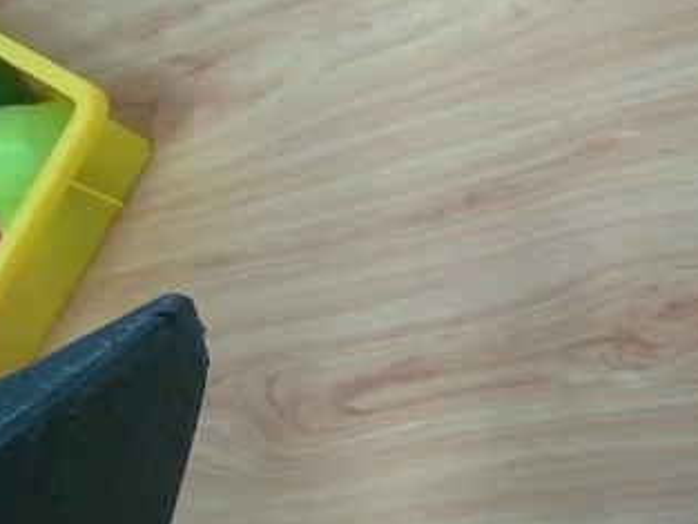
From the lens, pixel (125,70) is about 0.602m away.
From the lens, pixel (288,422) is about 0.464m away.
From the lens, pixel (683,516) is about 0.352m away.
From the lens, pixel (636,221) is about 0.392m away.
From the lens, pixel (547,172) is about 0.423m away.
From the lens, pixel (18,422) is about 0.101m away.
